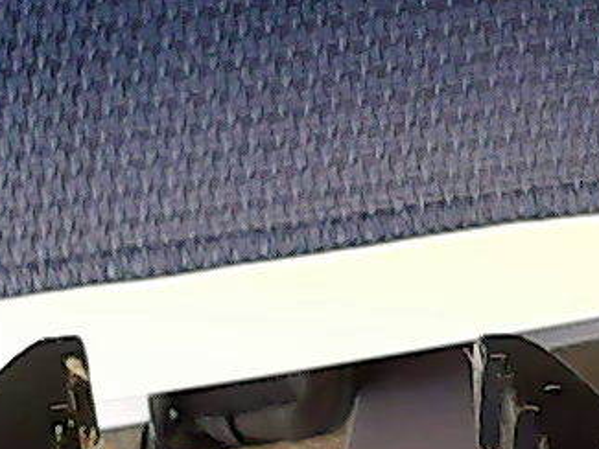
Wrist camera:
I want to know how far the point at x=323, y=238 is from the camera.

Around 0.329 metres.

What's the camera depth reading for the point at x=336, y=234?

Around 0.328 metres.

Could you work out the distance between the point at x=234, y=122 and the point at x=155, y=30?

Around 0.032 metres.

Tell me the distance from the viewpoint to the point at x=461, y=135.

Around 0.320 metres.

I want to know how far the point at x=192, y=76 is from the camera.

Around 0.323 metres.

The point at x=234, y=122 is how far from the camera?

Around 0.324 metres.

